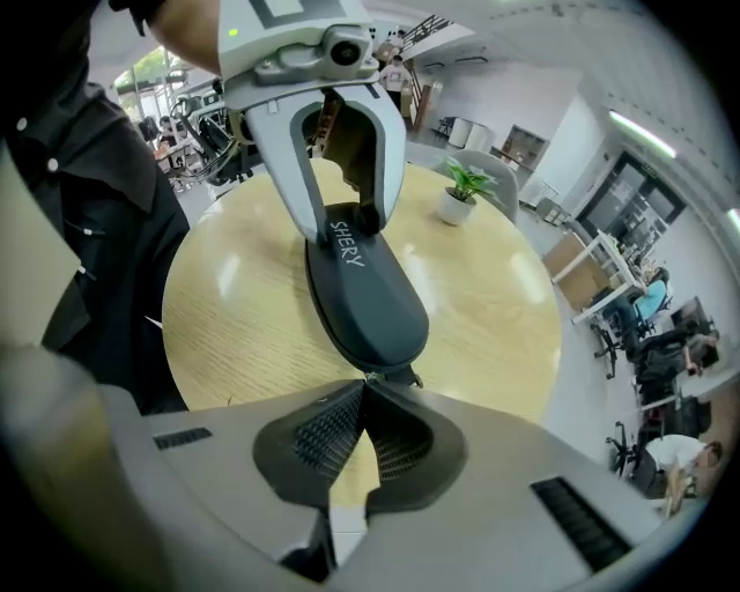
Q: Camera-to-spot at pixel (502, 278) range, in mm? Reply in plain English.
A: Along the camera's viewing axis, the spot at pixel (502, 278) is 204 millimetres out.
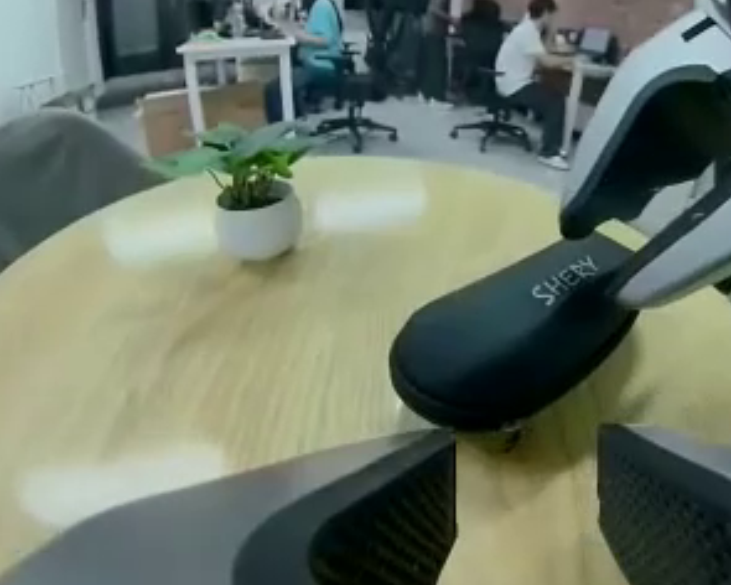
Q: Camera-to-spot at pixel (449, 182) range, in mm? Reply in plain English.
A: Along the camera's viewing axis, the spot at pixel (449, 182) is 384 millimetres out.
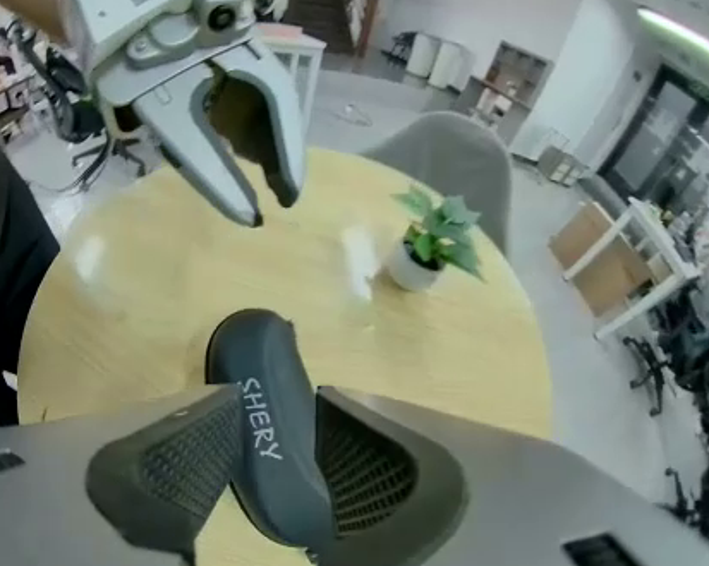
Q: Camera-to-spot at pixel (66, 165) range, in mm? Reply in plain English.
A: Along the camera's viewing axis, the spot at pixel (66, 165) is 1104 millimetres out.
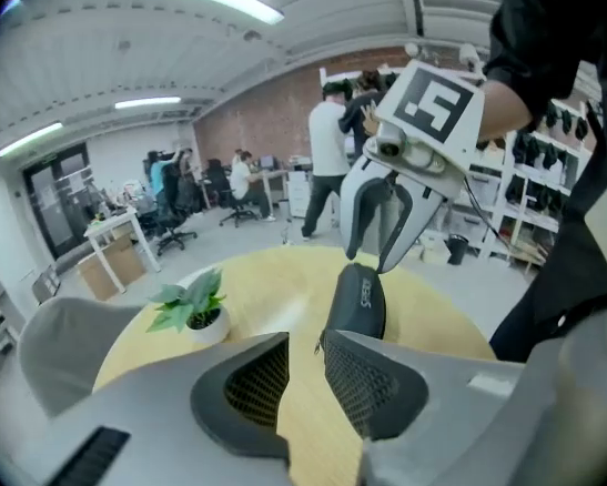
Q: Camera-to-spot at pixel (301, 216) range, in mm? Reply in plain English.
A: Along the camera's viewing axis, the spot at pixel (301, 216) is 2873 millimetres out.
